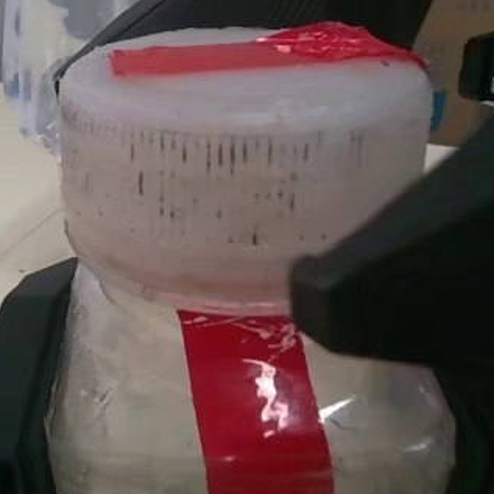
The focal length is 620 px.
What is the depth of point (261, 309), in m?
0.06
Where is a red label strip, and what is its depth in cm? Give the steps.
Location: (259, 444)
Opposite edges: (204, 458), (326, 440)
Span in the image = sqrt((326 - 204)**2 + (458 - 440)**2) = 123 px
Physical span ~ 1.2 cm
Depth = focal length * physical span / span in the image = 620 * 1.2 / 123 = 6.0 cm
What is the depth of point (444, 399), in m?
0.06
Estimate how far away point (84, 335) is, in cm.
6.7
